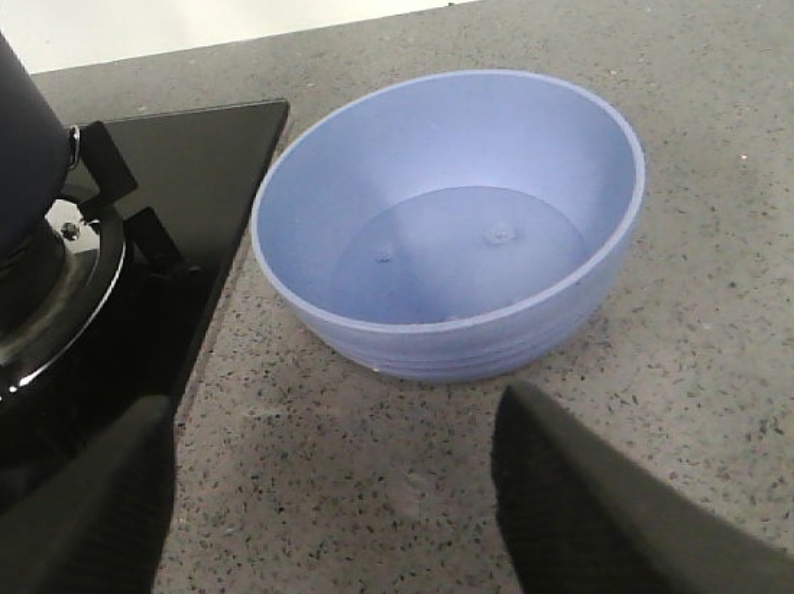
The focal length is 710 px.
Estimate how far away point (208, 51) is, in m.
0.567
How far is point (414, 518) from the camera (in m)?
0.254
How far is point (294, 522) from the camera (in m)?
0.265
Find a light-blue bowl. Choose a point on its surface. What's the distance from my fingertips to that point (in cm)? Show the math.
Where the fingertips would meet: pixel (341, 441), depth ≈ 11.7 cm
Light-blue bowl: pixel (441, 229), depth ≈ 33.5 cm
Forward = object depth − fingertip depth = 33.5 − 11.7 = 21.8 cm
Right of the fingertips ≈ 4.9 cm
Down from the fingertips ≈ -4.1 cm
Total distance = √(forward² + right² + down²) = √(21.8² + 4.9² + (-4.1)²) = 22.7 cm
